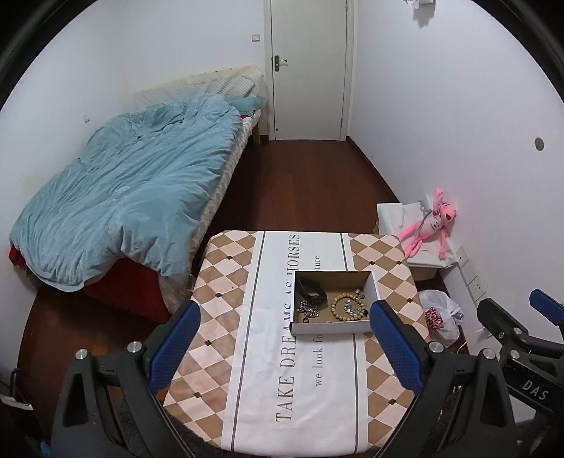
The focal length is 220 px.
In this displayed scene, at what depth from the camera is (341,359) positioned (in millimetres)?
377

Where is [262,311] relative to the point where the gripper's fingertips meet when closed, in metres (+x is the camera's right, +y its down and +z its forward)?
(-0.047, 0.125, 0.331)

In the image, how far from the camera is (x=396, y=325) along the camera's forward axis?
0.275ft

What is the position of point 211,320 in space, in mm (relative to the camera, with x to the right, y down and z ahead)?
(-161, 180, 441)

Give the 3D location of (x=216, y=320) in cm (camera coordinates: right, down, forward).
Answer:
(-15.0, 18.1, 44.3)

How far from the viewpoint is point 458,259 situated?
76.8 cm

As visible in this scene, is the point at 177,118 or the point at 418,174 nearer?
the point at 418,174

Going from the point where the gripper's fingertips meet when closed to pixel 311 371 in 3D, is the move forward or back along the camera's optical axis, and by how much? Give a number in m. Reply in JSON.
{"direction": "forward", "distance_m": 0.233}

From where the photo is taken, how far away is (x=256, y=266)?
549 millimetres

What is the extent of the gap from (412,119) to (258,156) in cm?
147.8

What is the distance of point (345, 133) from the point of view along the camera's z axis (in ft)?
7.57

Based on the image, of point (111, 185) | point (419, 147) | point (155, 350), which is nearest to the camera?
point (155, 350)

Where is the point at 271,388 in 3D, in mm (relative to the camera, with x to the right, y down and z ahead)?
(-23, 283, 340)

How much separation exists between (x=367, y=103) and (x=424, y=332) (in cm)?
198.3

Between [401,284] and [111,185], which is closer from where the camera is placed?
[401,284]

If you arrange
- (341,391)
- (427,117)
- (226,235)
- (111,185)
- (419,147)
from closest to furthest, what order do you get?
(341,391)
(226,235)
(111,185)
(427,117)
(419,147)

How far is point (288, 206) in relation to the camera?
57.77 inches

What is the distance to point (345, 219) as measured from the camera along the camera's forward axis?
4.490 ft

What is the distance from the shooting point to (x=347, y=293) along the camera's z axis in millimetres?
485

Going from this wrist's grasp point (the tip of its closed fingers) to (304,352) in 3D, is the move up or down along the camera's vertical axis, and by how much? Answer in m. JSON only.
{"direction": "down", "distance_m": 0.193}

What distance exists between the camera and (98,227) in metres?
0.45

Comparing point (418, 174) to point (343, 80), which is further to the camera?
point (343, 80)

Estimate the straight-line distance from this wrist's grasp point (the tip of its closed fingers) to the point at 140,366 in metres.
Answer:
0.09

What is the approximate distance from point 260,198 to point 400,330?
4.958 feet

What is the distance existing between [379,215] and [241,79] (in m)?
1.86

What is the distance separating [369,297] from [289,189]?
4.191 feet

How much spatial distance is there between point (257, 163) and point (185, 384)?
1.90 m
